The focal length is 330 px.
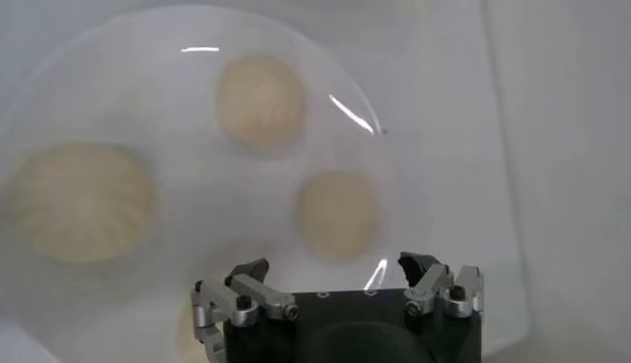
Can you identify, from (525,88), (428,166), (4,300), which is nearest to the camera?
(4,300)

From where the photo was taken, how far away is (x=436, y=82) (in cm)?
42.3

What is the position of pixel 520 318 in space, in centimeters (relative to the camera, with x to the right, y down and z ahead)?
(27.6, 17.8, 44.0)

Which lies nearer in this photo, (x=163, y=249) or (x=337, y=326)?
(x=337, y=326)

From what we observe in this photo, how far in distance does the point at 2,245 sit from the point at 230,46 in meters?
0.221

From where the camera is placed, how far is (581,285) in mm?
393

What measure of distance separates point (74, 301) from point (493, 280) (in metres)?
0.450

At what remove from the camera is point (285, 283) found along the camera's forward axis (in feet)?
0.961

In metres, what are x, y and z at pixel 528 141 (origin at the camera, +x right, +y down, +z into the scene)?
(0.288, -0.063, 0.441)

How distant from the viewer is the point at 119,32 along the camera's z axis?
25.0cm

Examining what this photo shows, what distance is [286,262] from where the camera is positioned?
296mm

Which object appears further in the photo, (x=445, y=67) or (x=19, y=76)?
(x=445, y=67)

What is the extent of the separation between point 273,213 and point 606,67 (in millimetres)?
399

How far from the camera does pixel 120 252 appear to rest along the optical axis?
0.780ft

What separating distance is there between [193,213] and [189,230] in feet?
0.045

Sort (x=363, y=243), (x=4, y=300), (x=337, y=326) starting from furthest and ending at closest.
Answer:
(x=363, y=243) > (x=4, y=300) > (x=337, y=326)

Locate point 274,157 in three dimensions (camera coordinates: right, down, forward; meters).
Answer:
(-0.041, -0.028, 0.303)

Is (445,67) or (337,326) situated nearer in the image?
(337,326)

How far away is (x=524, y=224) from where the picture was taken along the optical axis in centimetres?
45.4

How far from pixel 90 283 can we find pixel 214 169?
0.121 m

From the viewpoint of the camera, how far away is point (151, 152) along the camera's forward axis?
256 millimetres

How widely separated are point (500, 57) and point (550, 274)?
0.311 metres

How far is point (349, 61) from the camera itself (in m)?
0.363
